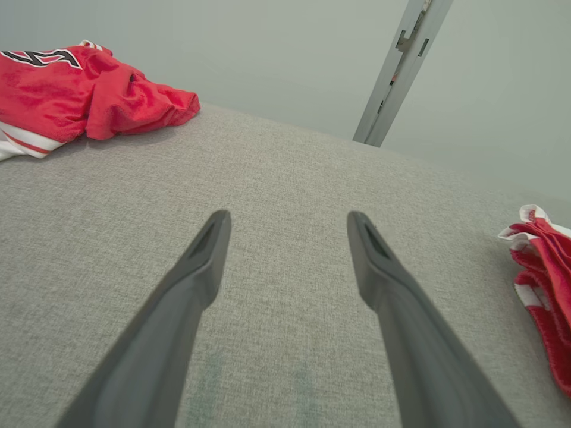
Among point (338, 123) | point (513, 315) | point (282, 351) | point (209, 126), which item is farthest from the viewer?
point (338, 123)

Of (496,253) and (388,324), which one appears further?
(496,253)

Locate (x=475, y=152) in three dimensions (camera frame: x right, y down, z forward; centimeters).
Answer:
(48.2, -15.6, 72.7)

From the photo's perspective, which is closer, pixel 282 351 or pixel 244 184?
pixel 282 351

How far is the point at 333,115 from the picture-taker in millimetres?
685

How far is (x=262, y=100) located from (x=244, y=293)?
0.58 m

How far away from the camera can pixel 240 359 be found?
0.512ft

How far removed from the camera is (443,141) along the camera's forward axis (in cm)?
71.3

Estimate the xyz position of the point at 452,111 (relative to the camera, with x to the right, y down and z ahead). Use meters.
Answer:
(0.391, -0.240, 0.667)

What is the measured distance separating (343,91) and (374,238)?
2.085 ft

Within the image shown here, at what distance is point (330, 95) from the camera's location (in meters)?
0.66

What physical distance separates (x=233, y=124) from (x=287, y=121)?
36.3 cm

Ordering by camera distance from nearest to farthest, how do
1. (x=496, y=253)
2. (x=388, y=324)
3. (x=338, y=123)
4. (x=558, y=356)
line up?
(x=388, y=324) → (x=558, y=356) → (x=496, y=253) → (x=338, y=123)

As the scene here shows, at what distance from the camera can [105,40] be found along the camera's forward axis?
0.60m

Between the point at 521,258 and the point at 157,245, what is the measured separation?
281 millimetres

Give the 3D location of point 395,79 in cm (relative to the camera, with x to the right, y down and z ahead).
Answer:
(24.5, -30.1, 63.5)

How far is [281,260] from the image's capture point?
0.21 metres

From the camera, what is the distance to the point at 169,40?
1.956ft

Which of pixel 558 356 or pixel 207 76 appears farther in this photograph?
pixel 207 76

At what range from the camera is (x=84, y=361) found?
0.14m

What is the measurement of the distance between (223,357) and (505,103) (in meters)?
0.80

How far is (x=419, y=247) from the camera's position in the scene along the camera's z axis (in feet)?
0.83

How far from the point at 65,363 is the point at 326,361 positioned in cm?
13.4
